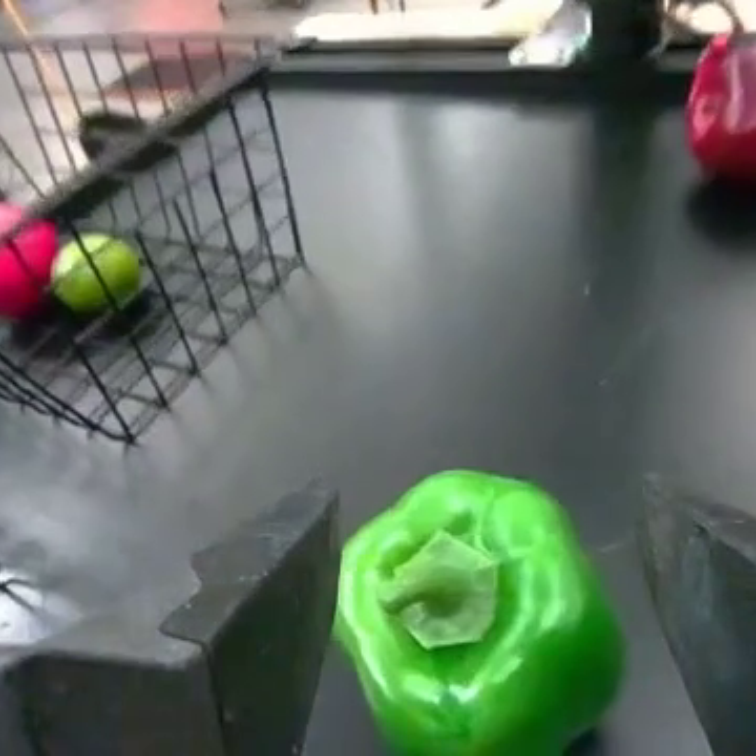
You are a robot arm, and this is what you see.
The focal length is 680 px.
Prompt: How much up or down, in tool terms, separates the jaws' aim from the pepper located at (477, 612)?
(a) up 5 cm (b) down 5 cm
Response: b

